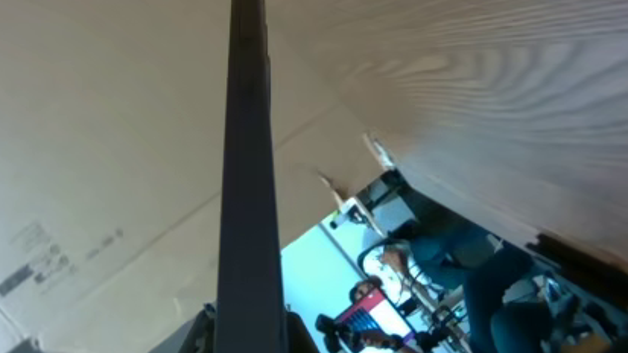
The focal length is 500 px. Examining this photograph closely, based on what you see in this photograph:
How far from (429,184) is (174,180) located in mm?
405

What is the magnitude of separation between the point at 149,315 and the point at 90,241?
16.4cm

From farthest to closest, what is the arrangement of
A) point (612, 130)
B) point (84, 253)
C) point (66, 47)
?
point (84, 253)
point (66, 47)
point (612, 130)

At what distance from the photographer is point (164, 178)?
0.802m

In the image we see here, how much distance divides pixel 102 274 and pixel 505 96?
0.704 meters

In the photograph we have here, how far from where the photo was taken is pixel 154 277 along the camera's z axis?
2.709ft

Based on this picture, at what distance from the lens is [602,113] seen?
0.271 m

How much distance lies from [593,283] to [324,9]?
1.224 ft

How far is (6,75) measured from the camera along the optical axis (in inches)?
28.18

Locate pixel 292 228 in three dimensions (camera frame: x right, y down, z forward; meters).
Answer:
(-0.039, 0.090, 0.858)

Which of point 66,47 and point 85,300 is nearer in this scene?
point 66,47

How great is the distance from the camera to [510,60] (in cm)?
30.8

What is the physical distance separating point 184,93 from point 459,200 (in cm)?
44.9

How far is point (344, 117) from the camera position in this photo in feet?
2.773

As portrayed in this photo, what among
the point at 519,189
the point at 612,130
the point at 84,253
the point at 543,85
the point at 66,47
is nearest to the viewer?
the point at 612,130

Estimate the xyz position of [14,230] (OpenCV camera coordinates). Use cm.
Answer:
(-48.8, 8.9, 76.1)

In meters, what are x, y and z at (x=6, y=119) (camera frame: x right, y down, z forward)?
(-0.484, -0.089, 0.727)

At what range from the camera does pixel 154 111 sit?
0.778 m

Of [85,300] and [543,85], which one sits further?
[85,300]

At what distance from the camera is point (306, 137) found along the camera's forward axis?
83.8 cm

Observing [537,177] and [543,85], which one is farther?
[537,177]

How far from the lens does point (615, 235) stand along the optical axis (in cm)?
35.5

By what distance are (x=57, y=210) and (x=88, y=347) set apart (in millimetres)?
246
